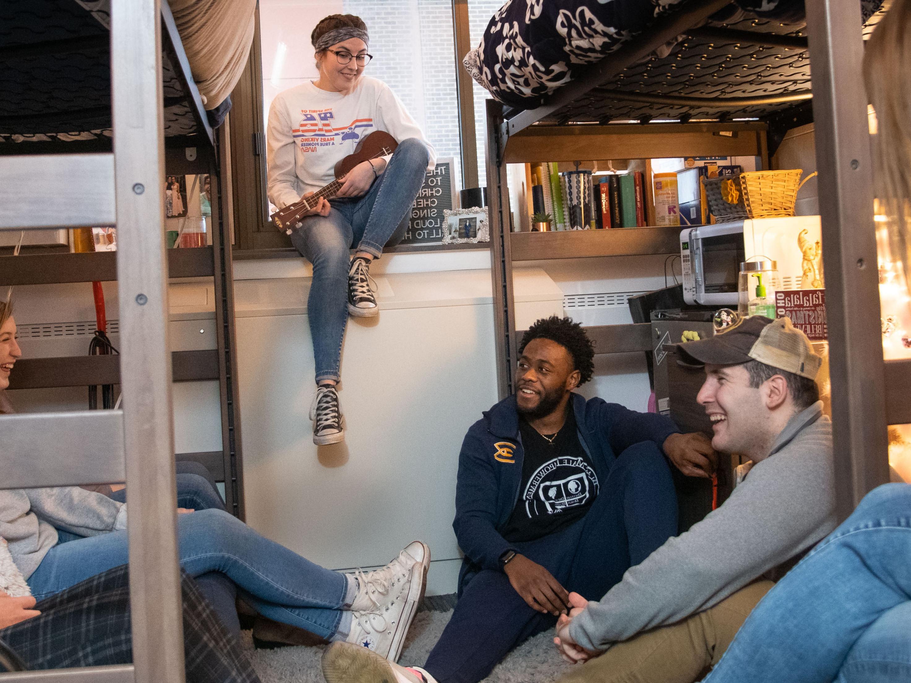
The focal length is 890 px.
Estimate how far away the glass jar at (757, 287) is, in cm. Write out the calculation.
Endpoints: (757, 255), (757, 315)
Physical size ≈ 13.8 cm
Size in the image = 315 − 255 = 60 px
Distance = focal length × physical size / size in the image = 890 × 13.8 / 60 = 204.7 cm
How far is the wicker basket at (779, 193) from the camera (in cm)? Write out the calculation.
Endpoints: (741, 177), (817, 172)
Physical size ≈ 19.3 cm
Size in the image = √((817 − 741)² + (177 − 172)²) = 76 px
Distance = focal length × physical size / size in the image = 890 × 19.3 / 76 = 226.0 cm
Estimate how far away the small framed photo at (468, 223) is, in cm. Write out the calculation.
Endpoints: (442, 225), (489, 226)
Physical size ≈ 14.5 cm
Size in the image = √((489 − 442)² + (226 − 225)²) = 47 px
Distance = focal length × physical size / size in the image = 890 × 14.5 / 47 = 274.6 cm
